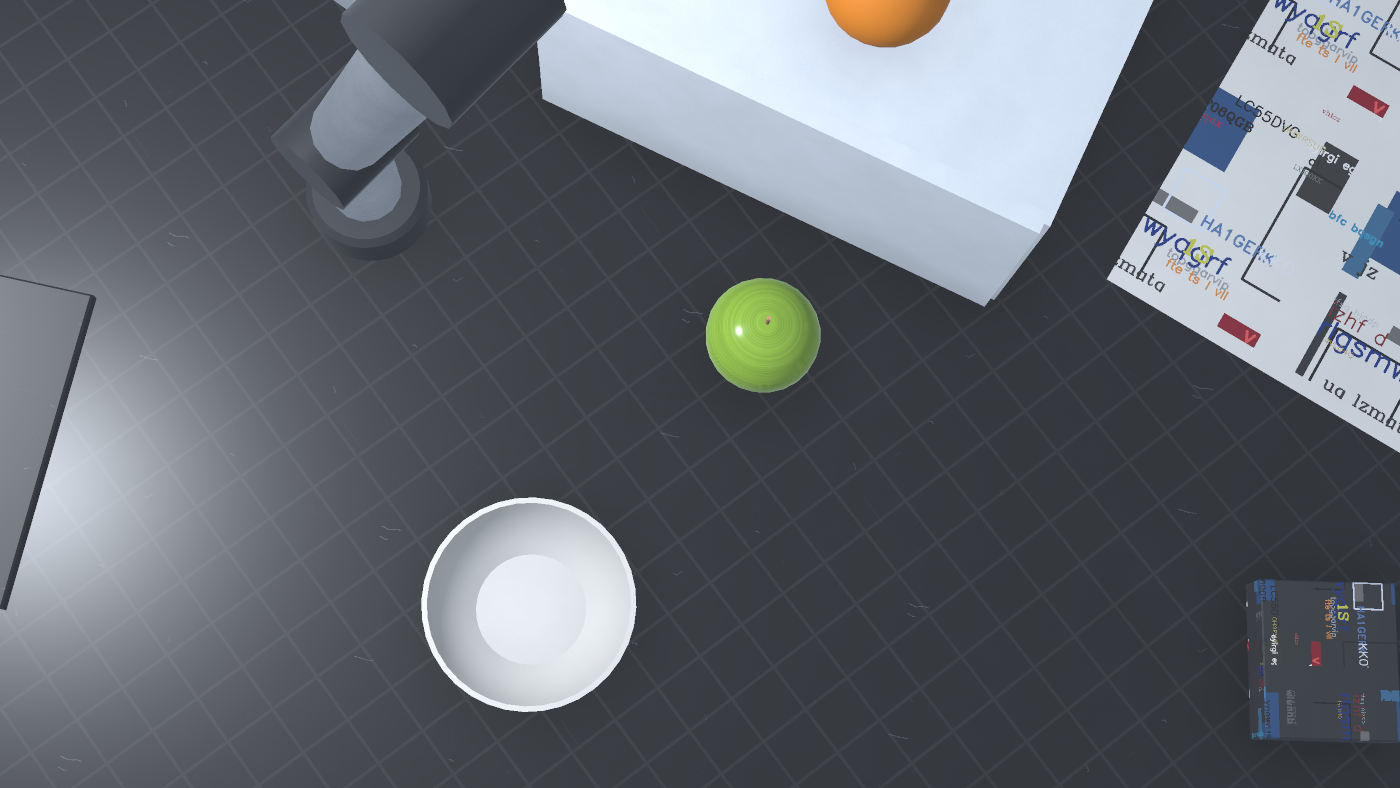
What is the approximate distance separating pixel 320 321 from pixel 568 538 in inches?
7.65

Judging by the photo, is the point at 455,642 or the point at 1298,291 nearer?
the point at 455,642

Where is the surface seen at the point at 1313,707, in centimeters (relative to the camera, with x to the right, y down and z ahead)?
(34.1, 17.4, 109.4)

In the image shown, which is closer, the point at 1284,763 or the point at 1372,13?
the point at 1284,763

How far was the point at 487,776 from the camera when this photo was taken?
1093 mm

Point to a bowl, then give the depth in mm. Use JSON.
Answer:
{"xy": [528, 604], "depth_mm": 1110}

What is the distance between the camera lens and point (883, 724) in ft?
3.638

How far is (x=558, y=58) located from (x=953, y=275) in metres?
0.257

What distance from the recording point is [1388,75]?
1.204 metres

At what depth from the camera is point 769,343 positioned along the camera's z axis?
3.578ft

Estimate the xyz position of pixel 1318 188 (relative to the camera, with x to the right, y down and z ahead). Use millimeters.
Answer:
(373, -124, 1187)

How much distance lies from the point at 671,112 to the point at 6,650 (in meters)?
0.476

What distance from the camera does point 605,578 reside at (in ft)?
3.618

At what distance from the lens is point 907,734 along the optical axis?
1.108 meters

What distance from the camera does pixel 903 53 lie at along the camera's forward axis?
1032 millimetres

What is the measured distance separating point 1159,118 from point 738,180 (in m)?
0.262

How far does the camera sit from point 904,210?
107.3cm
